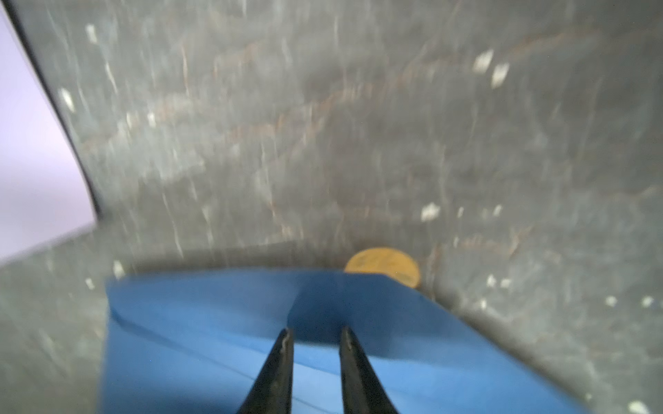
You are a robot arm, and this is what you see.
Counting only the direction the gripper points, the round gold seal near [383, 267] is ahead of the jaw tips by 1.3 centimeters.
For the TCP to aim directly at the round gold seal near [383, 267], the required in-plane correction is 2.6 centimeters to the right and 2.5 centimeters up.
